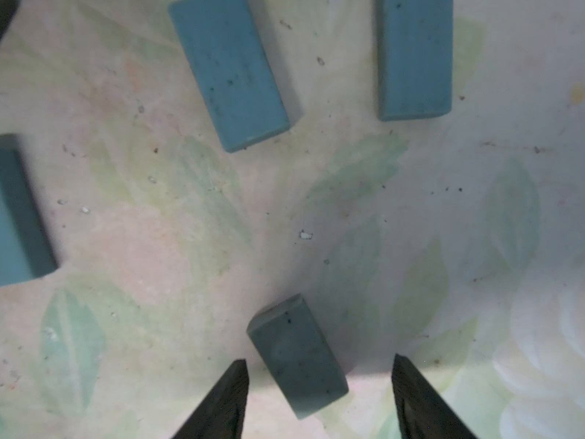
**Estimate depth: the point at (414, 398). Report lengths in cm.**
6.9 centimetres

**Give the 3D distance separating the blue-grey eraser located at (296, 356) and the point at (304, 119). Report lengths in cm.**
8.6 centimetres

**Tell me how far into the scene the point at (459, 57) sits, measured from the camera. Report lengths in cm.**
9.2 centimetres

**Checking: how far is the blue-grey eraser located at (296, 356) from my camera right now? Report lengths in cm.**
9.6 centimetres

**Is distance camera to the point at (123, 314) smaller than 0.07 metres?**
No

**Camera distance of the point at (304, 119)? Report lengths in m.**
0.096 metres

